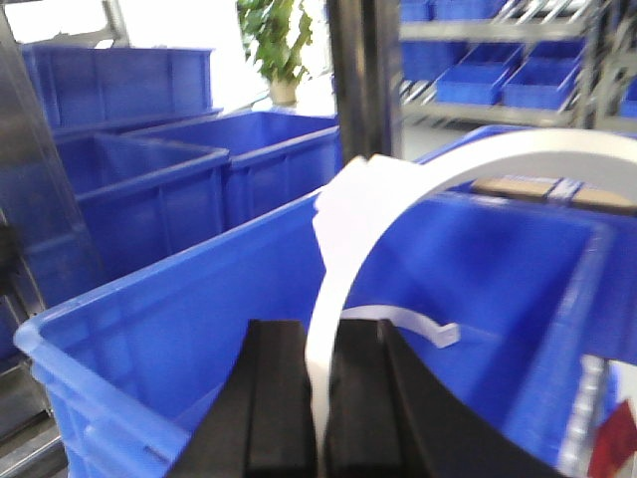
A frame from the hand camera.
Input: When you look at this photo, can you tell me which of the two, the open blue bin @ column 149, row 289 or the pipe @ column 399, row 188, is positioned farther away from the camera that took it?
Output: That would be the open blue bin.
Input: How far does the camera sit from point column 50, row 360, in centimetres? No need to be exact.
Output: Roughly 32 centimetres from the viewpoint.
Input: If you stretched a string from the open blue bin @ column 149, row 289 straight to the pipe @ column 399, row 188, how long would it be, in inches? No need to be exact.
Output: About 14 inches.
